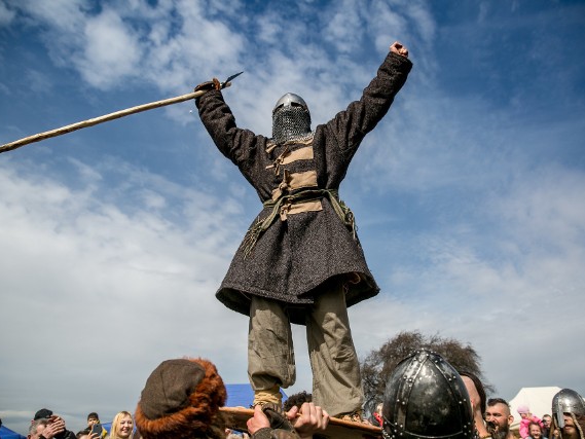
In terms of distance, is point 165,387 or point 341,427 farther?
point 341,427

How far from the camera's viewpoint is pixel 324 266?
3.69m

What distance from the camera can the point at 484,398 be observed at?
12.6ft

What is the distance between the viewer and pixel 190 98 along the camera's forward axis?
4.57 meters

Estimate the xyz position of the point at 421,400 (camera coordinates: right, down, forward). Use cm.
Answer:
(51, 72, 217)

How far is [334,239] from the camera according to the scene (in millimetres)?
3801

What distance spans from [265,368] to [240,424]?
397mm

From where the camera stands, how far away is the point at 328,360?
12.0 feet

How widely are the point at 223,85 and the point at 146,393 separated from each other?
10.0ft

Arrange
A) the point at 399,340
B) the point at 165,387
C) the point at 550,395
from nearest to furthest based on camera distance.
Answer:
the point at 165,387 → the point at 550,395 → the point at 399,340

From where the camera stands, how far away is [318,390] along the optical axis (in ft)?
11.9

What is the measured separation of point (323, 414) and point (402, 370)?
0.53 m

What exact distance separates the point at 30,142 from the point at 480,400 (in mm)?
3988

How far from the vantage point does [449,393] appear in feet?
7.14

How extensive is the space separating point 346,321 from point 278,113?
1776mm

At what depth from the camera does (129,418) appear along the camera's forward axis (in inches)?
234

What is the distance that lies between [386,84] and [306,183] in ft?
3.09

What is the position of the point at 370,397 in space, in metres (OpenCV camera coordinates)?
(2.71, 6.16, 18.85)

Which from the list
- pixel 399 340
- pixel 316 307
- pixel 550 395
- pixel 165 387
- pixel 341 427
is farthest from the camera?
pixel 399 340

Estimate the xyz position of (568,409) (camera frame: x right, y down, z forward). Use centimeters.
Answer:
(349, 241, 684)

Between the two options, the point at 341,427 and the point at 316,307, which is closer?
the point at 341,427

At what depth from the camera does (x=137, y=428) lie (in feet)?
7.37

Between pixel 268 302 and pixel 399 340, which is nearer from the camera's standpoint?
pixel 268 302
